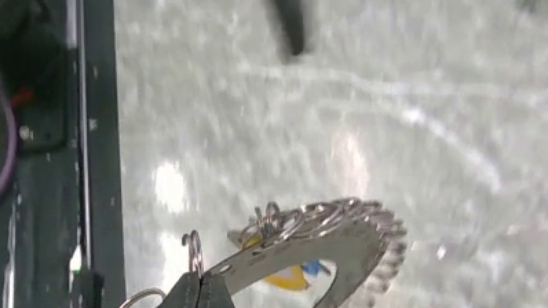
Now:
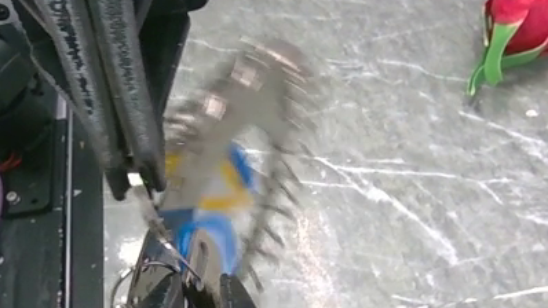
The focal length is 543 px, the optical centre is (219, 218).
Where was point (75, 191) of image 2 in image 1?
[90, 124]
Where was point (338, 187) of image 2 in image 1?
[368, 109]
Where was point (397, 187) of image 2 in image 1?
[434, 107]
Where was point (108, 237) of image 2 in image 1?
[125, 172]
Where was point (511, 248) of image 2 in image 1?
out of view
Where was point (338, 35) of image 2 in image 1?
out of view
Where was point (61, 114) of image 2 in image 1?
[71, 42]
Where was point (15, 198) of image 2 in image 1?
[29, 134]
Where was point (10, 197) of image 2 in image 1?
[23, 132]
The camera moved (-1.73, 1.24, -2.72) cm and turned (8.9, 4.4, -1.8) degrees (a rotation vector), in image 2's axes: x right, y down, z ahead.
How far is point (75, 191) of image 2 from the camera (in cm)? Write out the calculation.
In image 1: (90, 124)
Lens distortion: small
Corrected for the turn = (90, 124) rotated by (-8.9, -4.4, 1.8) degrees = (49, 204)
Shift in x = 49 − 75 = -26 px
Pixels from centre = 49 − 219 = -170 px
Depth = (focal length × move right − pixels from centre × move ahead) ÷ shift = (543 × (-1.73) − (-170) × (-2.72)) ÷ (-26) = (-939.39 − 462.4) ÷ (-26) = -1401.79 ÷ (-26) = 53.9 cm
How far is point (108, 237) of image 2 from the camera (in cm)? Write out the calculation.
In image 1: (125, 172)
Lens distortion: small
Corrected for the turn = (125, 172) rotated by (-8.9, -4.4, 1.8) degrees = (82, 253)
Shift in x = 82 − 108 = -26 px
Pixels from centre = 82 − 219 = -137 px
Depth = (focal length × move right − pixels from centre × move ahead) ÷ shift = (543 × (-1.73) − (-137) × (-2.72)) ÷ (-26) = (-939.39 − 372.64) ÷ (-26) = -1312.03 ÷ (-26) = 50.5 cm
